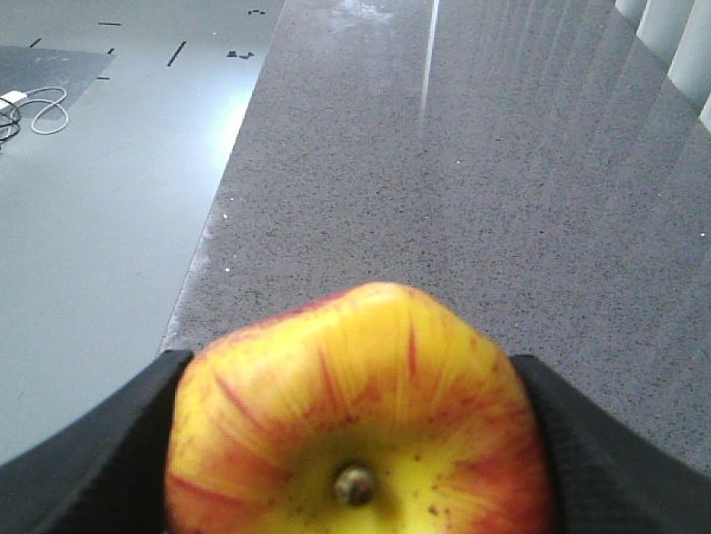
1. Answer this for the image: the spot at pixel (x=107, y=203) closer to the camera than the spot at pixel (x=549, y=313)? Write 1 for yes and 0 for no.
0
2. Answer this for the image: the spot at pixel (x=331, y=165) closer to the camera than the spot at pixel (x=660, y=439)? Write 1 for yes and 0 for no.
0
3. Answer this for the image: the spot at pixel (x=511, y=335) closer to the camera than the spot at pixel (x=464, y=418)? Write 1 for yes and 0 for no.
0
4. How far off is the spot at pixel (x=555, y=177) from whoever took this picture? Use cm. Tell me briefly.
Approximately 73.5 cm.
